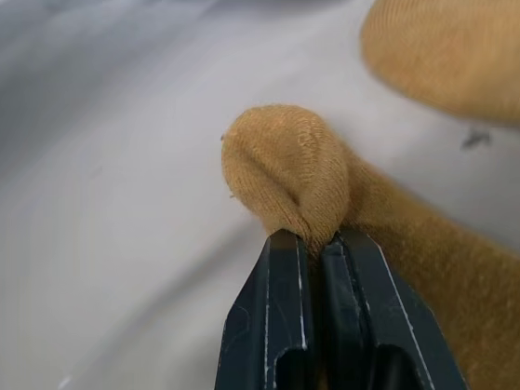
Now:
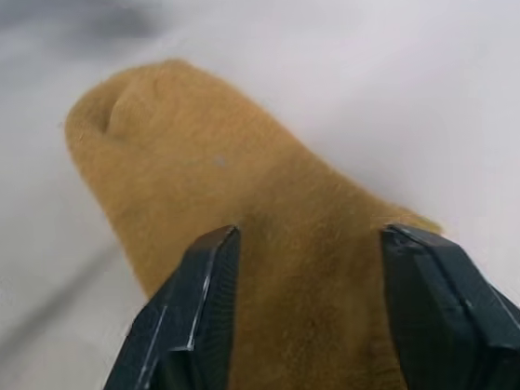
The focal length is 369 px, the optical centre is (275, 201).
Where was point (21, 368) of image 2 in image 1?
out of view
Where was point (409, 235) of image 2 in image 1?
on the gripper
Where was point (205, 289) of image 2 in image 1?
on the gripper
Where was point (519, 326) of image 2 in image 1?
on the gripper
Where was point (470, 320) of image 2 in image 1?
on the gripper
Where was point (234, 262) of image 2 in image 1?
on the gripper
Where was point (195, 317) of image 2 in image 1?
on the gripper
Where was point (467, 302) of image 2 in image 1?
on the gripper
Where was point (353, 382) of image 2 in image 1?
out of view
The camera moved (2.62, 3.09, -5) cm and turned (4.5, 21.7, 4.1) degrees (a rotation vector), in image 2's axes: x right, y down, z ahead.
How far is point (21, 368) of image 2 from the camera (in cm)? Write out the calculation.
Match in image 1: out of view, so can't triangulate
Depth by eye ≈ 10.8 cm
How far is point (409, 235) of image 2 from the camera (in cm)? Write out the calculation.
Match in image 1: it moves with the camera, so can't triangulate
Depth by eye ≈ 8.4 cm
